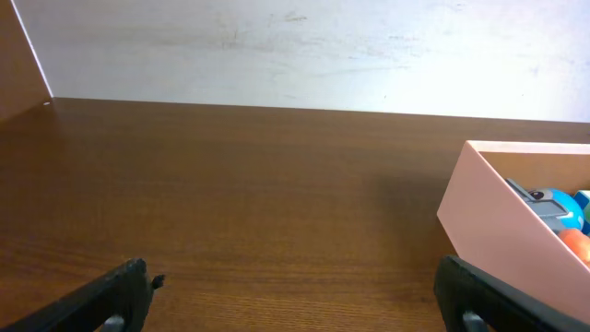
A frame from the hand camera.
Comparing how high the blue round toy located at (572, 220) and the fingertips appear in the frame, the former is higher.
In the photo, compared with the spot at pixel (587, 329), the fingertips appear higher.
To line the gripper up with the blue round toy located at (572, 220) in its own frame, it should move 269 millimetres right and 103 millimetres down.
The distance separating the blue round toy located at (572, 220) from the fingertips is 333 millimetres.
